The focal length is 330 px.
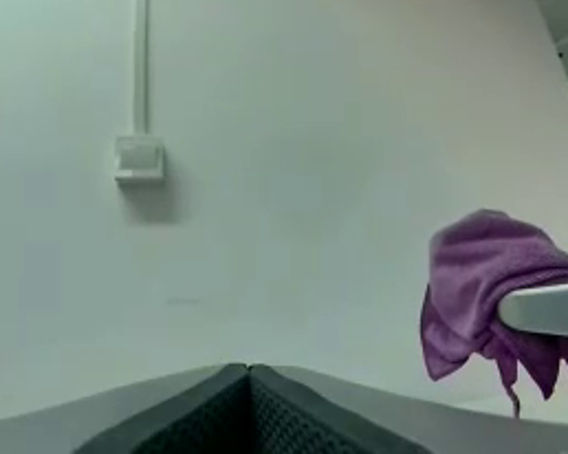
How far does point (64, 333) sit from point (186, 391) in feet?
1.867

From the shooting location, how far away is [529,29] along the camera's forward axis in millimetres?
1298

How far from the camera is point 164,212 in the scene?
59.7 cm

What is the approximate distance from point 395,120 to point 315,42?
11.28 inches

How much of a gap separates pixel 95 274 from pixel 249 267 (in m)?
0.292

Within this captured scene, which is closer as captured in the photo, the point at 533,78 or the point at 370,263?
the point at 370,263

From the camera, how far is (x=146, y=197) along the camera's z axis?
58.7cm

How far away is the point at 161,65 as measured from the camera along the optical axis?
2.026 ft

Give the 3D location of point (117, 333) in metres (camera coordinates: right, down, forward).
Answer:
(-0.295, 0.198, 0.544)

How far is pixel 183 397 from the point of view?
8.6 centimetres

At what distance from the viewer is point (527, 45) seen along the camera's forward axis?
49.23 inches

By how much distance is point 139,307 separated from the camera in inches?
22.22

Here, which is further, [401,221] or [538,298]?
[401,221]

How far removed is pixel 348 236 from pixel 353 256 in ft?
0.149

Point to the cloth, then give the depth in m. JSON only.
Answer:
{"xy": [489, 285], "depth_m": 0.189}

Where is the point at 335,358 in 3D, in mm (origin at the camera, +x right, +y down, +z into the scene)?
(115, 284, 704)

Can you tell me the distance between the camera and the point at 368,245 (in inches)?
30.09
